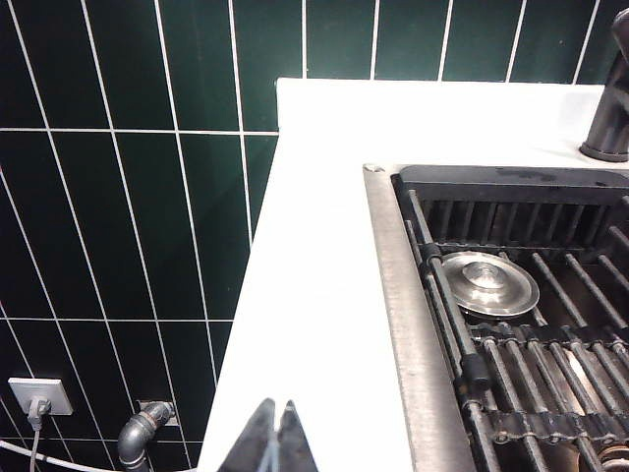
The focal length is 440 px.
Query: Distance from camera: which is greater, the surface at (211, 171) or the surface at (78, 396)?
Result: That's the surface at (78, 396).
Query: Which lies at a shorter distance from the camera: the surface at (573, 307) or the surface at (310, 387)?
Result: The surface at (310, 387) is closer.
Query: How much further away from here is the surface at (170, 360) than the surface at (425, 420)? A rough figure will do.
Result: Depth difference is 54 cm.
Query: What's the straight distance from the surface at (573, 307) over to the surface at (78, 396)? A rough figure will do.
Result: Estimated: 78 cm.
